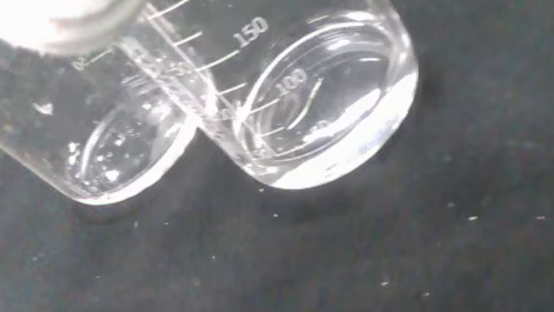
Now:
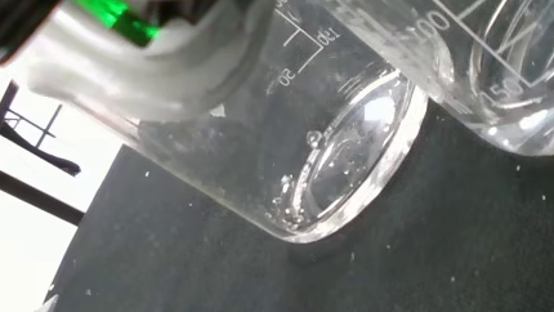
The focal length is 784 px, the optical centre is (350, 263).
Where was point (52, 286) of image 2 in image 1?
out of view
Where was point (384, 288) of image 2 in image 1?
[162, 254]
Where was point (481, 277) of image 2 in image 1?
[233, 260]
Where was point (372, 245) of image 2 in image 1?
[152, 219]
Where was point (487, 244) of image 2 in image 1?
[238, 238]
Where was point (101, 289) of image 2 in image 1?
out of view
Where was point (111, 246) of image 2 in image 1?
out of view
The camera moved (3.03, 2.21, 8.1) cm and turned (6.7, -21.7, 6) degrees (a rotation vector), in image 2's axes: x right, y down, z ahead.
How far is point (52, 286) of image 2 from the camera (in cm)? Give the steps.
Match in image 1: out of view, so can't triangulate
Depth ≈ 47.2 cm
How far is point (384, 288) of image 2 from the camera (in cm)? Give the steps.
Match in image 1: (162, 254)
Lens distortion: small
With the camera's turn undone = (162, 254) rotated by (-6.7, 21.7, -6) degrees = (468, 350)
Shift in x = 468 − 384 = 84 px
Pixels from centre = 468 − 350 = 118 px
Depth = (focal length × move right − pixels from centre × move ahead) / shift = (784 × 3.03 − 118 × 8.1) / 84 = (2375.52 − 955.8) / 84 = 1419.72 / 84 = 16.9 cm
